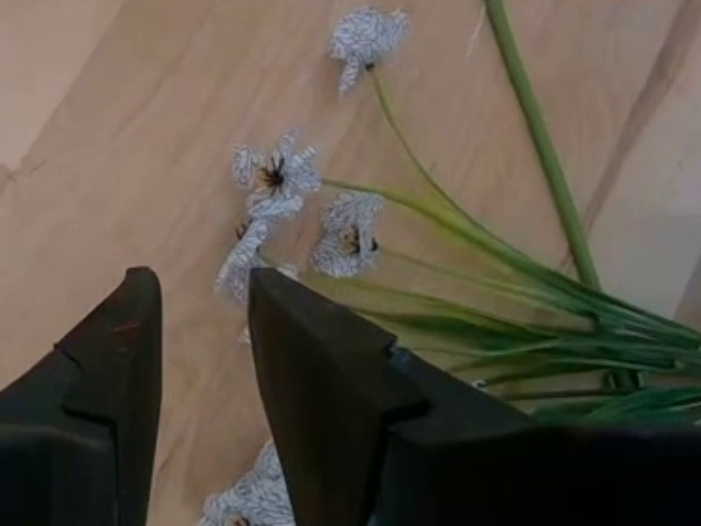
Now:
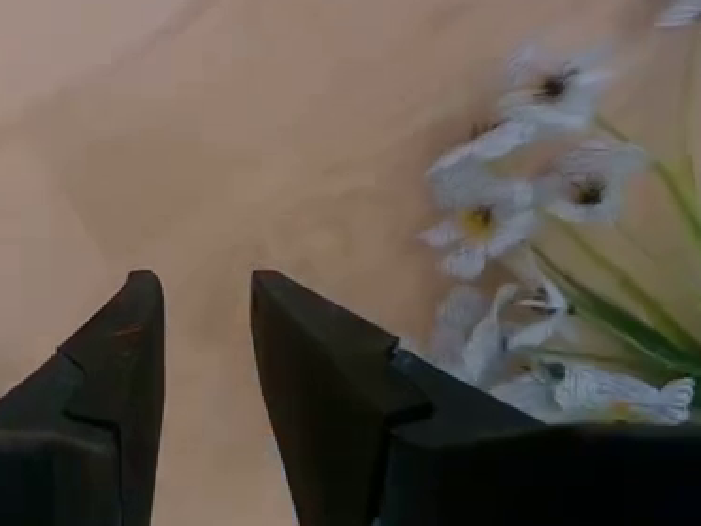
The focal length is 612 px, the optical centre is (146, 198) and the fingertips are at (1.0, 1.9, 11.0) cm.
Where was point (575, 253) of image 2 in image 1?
[369, 295]
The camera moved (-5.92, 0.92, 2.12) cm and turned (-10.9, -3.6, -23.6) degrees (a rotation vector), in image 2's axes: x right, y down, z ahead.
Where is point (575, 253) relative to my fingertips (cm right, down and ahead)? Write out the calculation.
Same point in image 1: (369, 295)
Lens distortion: small
Corrected for the turn = (369, 295) rotated by (10.9, 3.6, 23.6) degrees = (372, 270)
Disparity in x = 372 - 575 = -203 px
Pixels from centre = 372 - 146 = 226 px
Depth = (focal length × move right - pixels from centre × move ahead) / disparity = (612 × (-5.92) - 226 × 2.12) / (-203) = (-3623.04 - 479.12) / (-203) = -4102.16 / (-203) = 20.2 cm
Right of the camera ≈ 14.4 cm
Down from the camera ≈ 1.8 cm
Offset = (right, down, depth) - fingertips = (14.4, 1.8, 20.2) - (1.0, 1.9, 11.0) = (13.4, -0.1, 9.2) cm
Between the fingers? no
